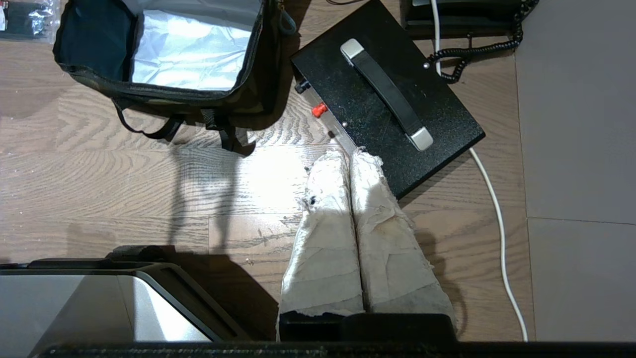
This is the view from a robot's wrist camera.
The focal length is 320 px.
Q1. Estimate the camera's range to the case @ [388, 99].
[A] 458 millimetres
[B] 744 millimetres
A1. [A] 458 millimetres

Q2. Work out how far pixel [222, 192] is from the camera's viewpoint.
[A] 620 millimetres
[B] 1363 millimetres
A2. [A] 620 millimetres

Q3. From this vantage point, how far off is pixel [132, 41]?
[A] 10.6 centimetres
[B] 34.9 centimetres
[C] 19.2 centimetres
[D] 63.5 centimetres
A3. [D] 63.5 centimetres

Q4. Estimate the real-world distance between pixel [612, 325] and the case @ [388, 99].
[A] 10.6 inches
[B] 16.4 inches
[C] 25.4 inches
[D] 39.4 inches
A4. [B] 16.4 inches

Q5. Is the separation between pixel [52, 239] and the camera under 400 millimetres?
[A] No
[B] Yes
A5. [A] No

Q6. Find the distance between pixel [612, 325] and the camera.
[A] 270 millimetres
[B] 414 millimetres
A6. [B] 414 millimetres

